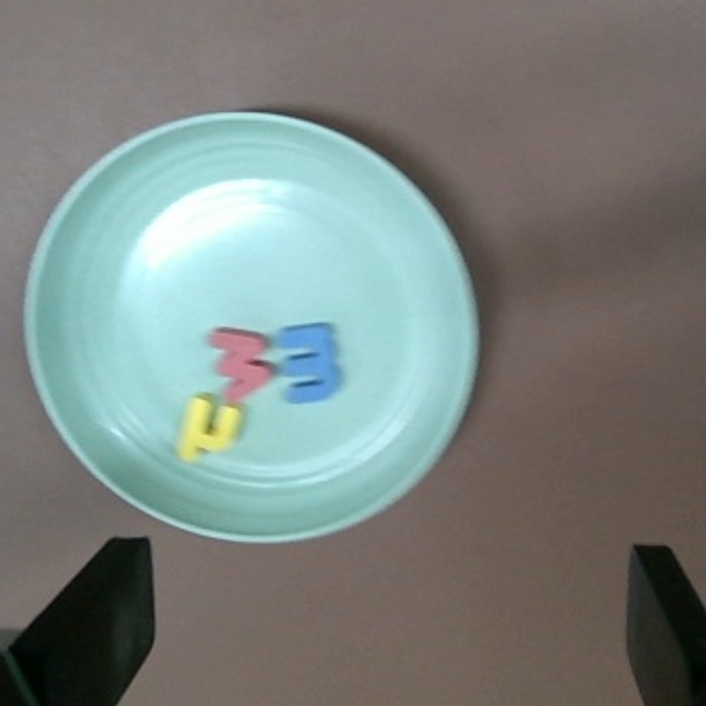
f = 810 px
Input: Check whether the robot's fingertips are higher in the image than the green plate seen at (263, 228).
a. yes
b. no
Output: b
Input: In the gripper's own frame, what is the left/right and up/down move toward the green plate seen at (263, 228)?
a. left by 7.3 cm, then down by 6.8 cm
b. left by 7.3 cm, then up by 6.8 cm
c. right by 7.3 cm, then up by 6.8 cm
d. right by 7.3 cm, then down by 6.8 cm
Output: b
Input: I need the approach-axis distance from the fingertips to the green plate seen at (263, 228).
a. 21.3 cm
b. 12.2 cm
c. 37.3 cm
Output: a
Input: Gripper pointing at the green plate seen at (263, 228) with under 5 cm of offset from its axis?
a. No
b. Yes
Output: a
